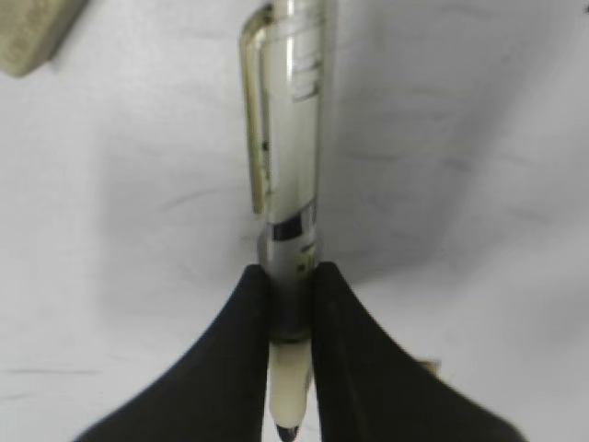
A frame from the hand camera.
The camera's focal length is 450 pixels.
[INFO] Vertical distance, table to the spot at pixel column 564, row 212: 0 centimeters
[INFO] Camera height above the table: 10 centimeters
